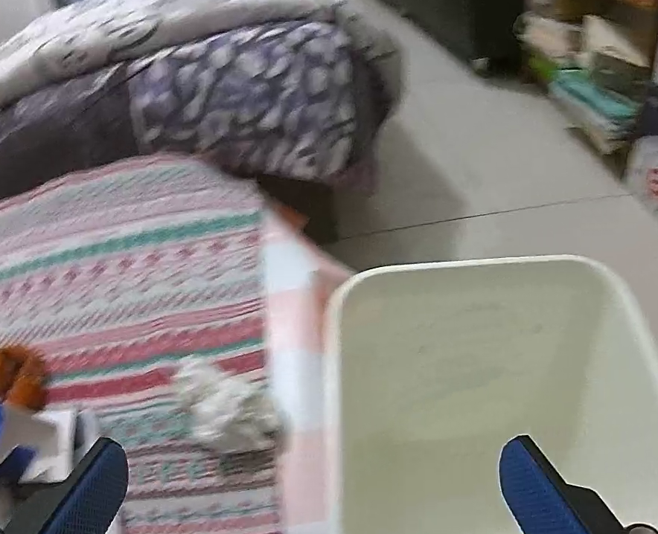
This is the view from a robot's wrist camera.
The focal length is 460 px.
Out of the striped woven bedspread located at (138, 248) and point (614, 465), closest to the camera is point (614, 465).
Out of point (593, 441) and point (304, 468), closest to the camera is point (304, 468).
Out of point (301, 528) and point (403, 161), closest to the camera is point (301, 528).
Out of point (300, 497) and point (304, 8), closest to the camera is point (300, 497).
